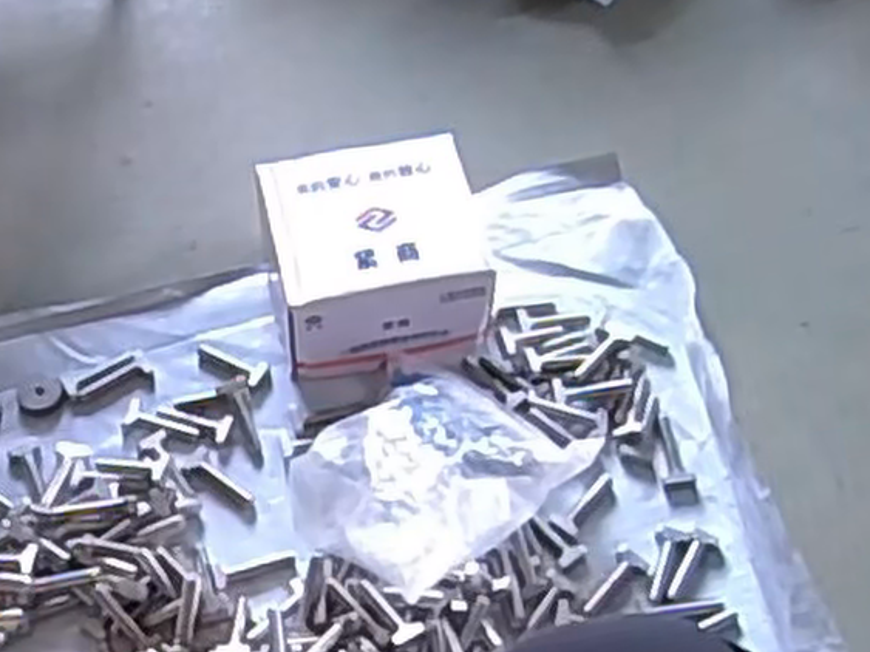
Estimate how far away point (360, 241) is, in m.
0.806
